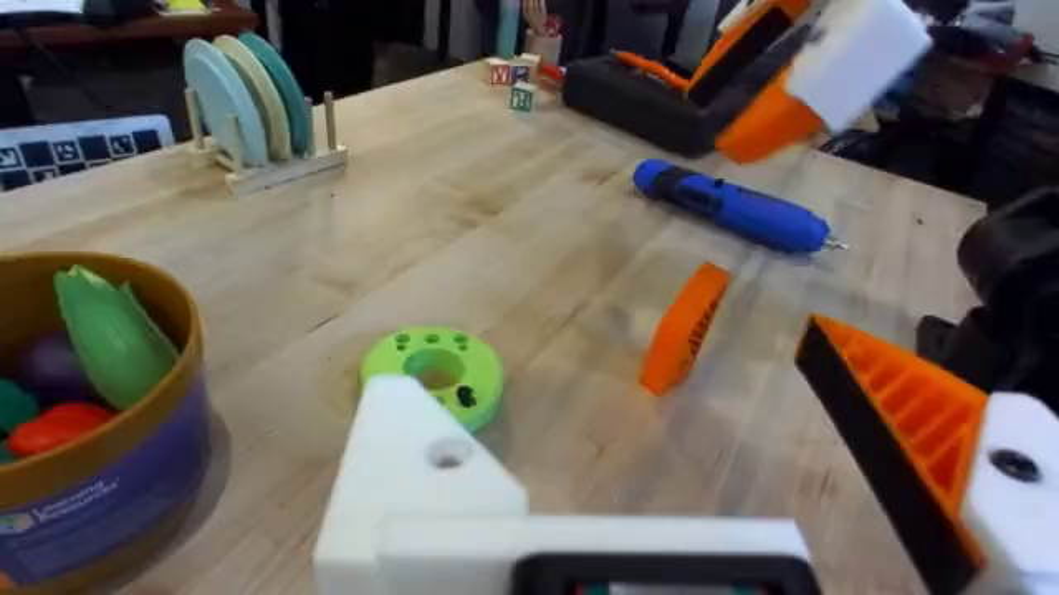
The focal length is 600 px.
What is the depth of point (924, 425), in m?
0.126
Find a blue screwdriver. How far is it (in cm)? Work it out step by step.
Location: (727, 209)
Opposite edges: (632, 176), (828, 241)
Size in the image = √((828 - 632)² + (241 - 176)²) = 206 px
Physical size ≈ 20.9 cm
Distance = focal length · physical size / size in the image = 600 · 20.9 / 206 = 60.9 cm
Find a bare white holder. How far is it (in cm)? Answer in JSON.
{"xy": [421, 480], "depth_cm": 10.4}
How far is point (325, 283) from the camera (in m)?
0.463
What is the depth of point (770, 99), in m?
0.316
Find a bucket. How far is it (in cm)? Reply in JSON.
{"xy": [115, 480], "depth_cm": 22.9}
